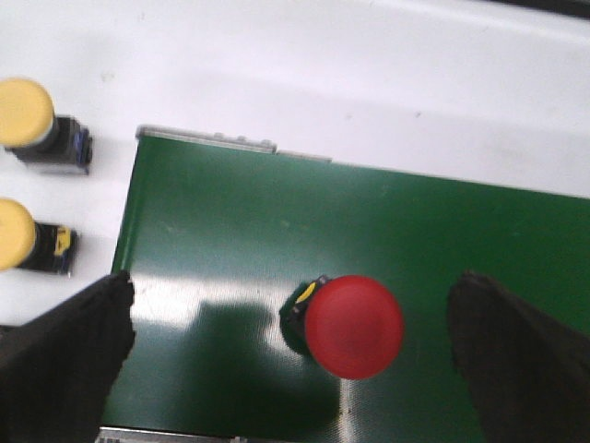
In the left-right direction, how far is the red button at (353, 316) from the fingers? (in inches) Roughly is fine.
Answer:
It comes to 1 in to the right.
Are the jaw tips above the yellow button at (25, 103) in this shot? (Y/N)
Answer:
N.
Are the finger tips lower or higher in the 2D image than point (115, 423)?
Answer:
In the 2D image, the finger tips appear higher than point (115, 423).
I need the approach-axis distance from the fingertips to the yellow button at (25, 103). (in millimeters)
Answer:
157 mm along the approach axis.
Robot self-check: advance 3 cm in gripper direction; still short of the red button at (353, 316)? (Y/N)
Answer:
Y
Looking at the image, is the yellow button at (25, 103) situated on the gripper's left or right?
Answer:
Left!
